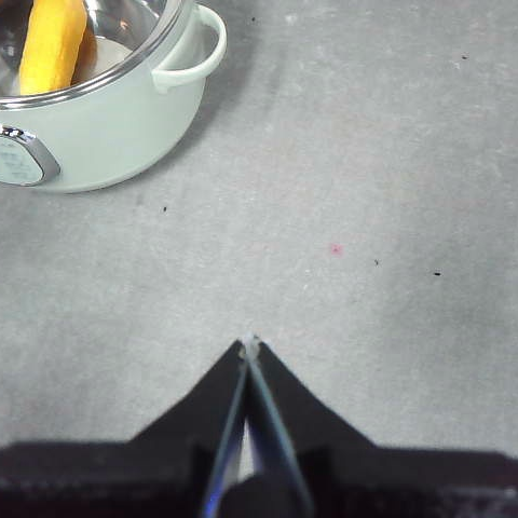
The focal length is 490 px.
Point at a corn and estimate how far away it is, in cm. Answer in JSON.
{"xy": [51, 42], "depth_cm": 40.0}
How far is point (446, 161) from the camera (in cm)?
46.9
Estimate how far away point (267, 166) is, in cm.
46.5
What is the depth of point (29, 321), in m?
0.41
